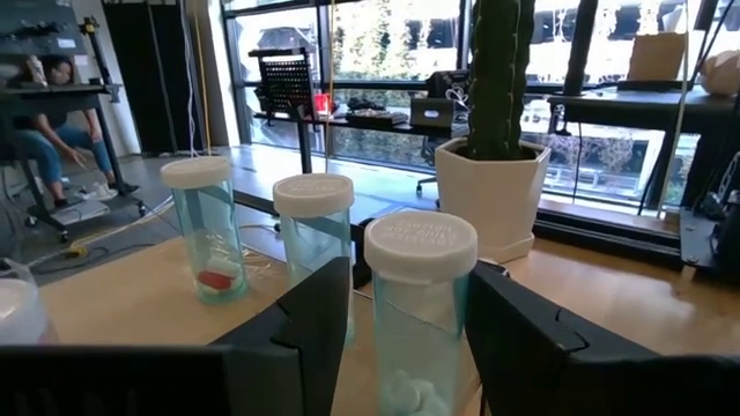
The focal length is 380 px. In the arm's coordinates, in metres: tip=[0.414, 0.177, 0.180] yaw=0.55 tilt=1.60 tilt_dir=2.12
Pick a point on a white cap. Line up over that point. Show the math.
White cap: pixel (420, 243)
Spot straight below the gripper: (407, 276)
Offset right in the picture ~ 0.001 m
Offset up in the picture ~ -0.016 m, ignoring height (the point only appears above the landing spot because of the viewpoint)
Picture right, in the arm's axes = (cos(yaw), sin(yaw)) = (cos(0.55), sin(0.55)) = (0.853, 0.523)
Picture up, in the arm's axes = (-sin(yaw), cos(yaw)) = (-0.523, 0.853)
Move = offset right * picture right + offset up * picture up = 0.001 * (0.853, 0.523) + (-0.016) * (-0.523, 0.853) = (0.009, -0.013) m
Target = tip + move = (0.414, 0.177) + (0.009, -0.013) = (0.423, 0.164) m
Distance to move = sqrt(0.009**2 + (-0.013)**2) = 0.016 m
Lined up before the move (within 0.02 m)? 0.016 < 0.02, so yes
